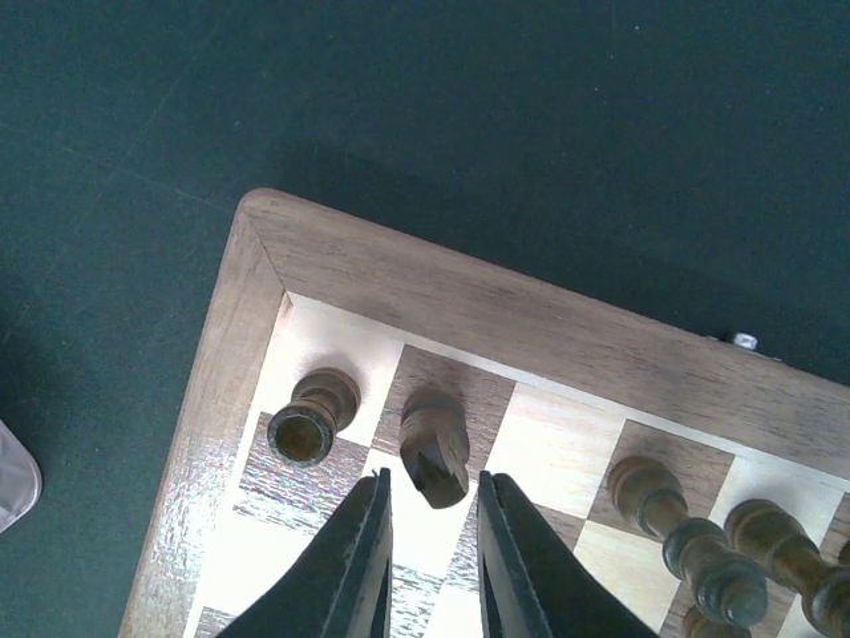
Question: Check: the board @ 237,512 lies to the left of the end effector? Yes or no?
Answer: Yes.

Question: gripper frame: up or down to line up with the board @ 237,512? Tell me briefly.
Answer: It's down.

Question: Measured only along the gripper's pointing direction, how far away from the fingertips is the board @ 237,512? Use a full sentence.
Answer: To be level with the board @ 237,512, the gripper must still advance 0.032 metres.

